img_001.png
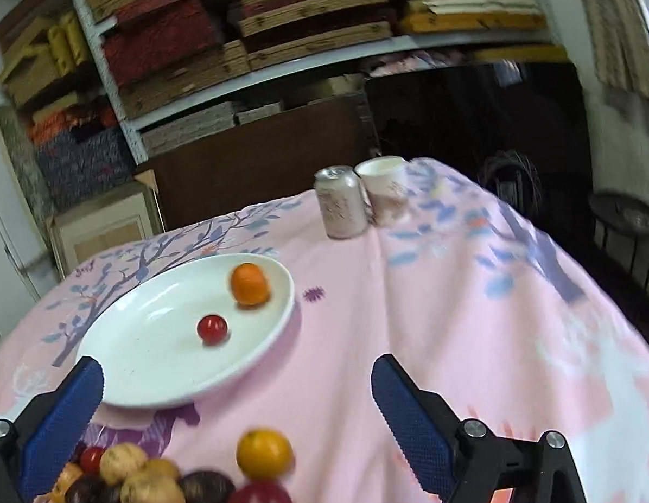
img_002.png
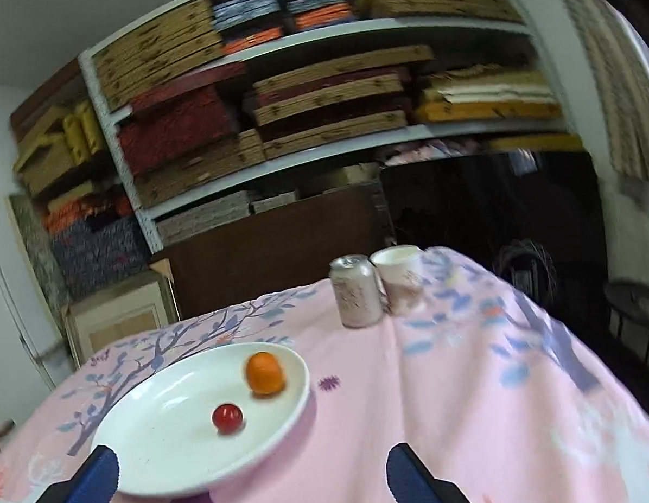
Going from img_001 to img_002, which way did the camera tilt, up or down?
up
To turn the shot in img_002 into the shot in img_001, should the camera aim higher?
no
